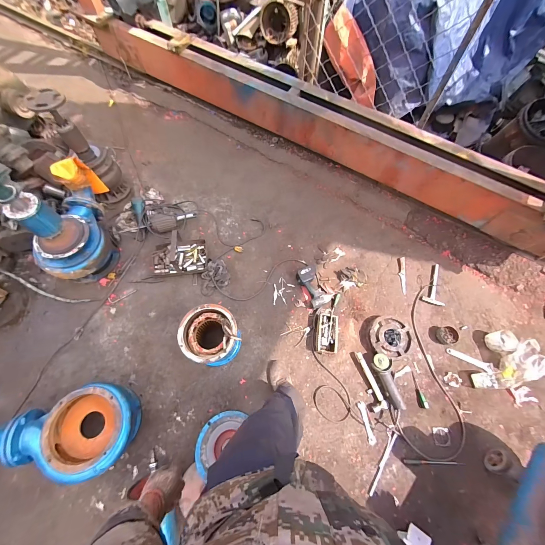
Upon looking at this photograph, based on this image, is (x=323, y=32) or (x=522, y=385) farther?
(x=323, y=32)

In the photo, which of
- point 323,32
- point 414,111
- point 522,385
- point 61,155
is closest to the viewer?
point 522,385

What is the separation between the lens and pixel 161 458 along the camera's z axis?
3.870ft

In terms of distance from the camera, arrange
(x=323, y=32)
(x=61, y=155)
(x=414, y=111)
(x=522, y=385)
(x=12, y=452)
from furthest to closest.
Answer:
(x=414, y=111) → (x=323, y=32) → (x=61, y=155) → (x=522, y=385) → (x=12, y=452)

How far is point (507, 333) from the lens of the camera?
1363 millimetres

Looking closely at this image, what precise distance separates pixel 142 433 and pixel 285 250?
1225 millimetres

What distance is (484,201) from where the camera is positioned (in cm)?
135.3

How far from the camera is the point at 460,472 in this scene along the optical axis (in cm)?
117.5

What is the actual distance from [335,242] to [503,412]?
1.22 metres

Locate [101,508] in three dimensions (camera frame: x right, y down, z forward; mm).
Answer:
(-741, 1023, 1109)

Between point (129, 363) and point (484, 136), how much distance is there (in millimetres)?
2857

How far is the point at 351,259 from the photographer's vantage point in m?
1.60

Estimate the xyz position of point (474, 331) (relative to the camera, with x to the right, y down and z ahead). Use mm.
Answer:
(1130, 328, 1427)

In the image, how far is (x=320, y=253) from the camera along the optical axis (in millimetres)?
1619

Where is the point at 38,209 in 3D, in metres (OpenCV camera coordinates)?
(-0.979, -0.264, 1.068)

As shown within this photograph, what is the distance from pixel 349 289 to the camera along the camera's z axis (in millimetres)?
1540

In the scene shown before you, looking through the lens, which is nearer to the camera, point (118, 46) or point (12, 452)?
point (12, 452)

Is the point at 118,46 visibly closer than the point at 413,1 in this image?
No

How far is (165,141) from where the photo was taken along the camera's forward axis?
190.6 cm

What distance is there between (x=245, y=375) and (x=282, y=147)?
5.066ft

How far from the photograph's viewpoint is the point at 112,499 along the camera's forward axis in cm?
112.8

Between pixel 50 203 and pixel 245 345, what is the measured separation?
146.2 cm

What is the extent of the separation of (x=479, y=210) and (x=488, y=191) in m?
0.14
